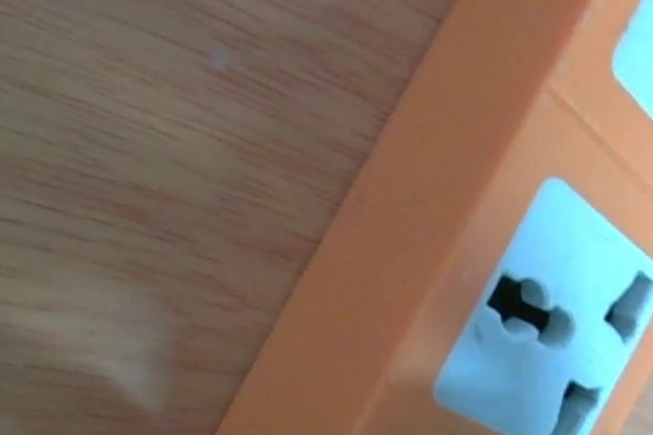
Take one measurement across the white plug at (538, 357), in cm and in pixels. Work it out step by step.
Real span ≈ 3.2 cm
Endpoints: (499, 431), (611, 223)
Span in the image = sqrt((611 - 499)^2 + (431 - 223)^2) = 236 px
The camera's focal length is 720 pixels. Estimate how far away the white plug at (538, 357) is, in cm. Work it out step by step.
Distance = focal length * real span / span in the image = 720 * 3.2 / 236 = 9.8 cm
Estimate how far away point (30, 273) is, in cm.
9.3
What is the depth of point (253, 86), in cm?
10.1
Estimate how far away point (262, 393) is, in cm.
10.4
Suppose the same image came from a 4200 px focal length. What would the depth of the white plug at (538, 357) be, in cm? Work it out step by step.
Distance = focal length * real span / span in the image = 4200 * 3.2 / 236 = 56.9 cm
